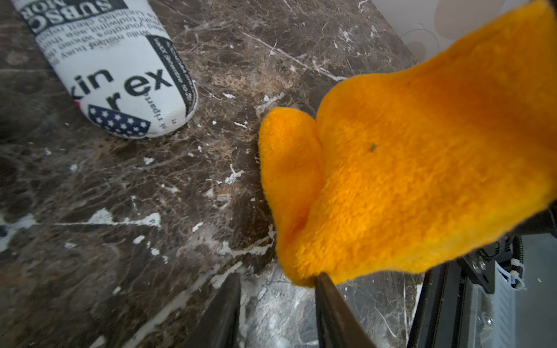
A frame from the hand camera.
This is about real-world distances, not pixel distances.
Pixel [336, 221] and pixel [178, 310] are 92mm apart.
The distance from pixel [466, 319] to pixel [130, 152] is 325mm.
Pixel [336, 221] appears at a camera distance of 88mm.
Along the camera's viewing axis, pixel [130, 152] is 117mm out.
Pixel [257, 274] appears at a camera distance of 125mm.
